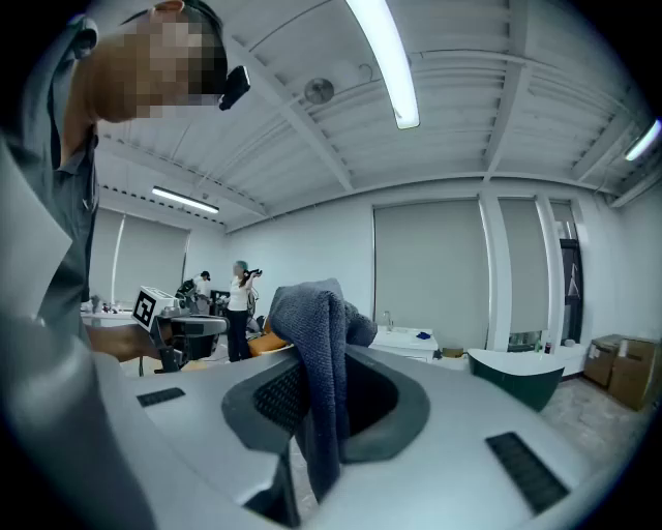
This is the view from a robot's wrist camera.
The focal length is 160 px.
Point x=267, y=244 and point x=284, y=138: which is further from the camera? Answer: point x=267, y=244
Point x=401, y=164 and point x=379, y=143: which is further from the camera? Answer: point x=401, y=164
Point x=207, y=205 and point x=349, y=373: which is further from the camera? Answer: point x=207, y=205
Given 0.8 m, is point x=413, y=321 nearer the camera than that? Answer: no
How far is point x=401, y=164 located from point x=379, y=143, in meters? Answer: approximately 0.46 m
